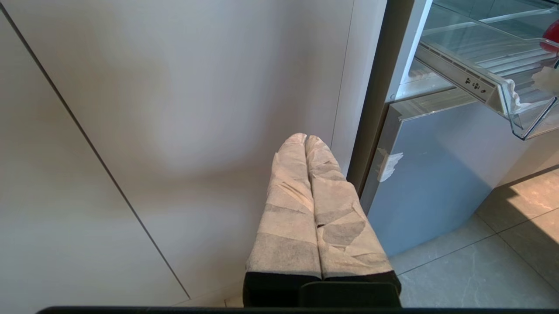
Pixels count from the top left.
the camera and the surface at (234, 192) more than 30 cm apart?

Yep

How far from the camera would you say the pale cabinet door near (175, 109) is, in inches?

18.1 in

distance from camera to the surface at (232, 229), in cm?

75.8 cm

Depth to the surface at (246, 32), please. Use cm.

42.1 cm

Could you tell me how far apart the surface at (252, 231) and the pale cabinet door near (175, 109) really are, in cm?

45.4 cm

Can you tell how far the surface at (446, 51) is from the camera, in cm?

55.2 cm

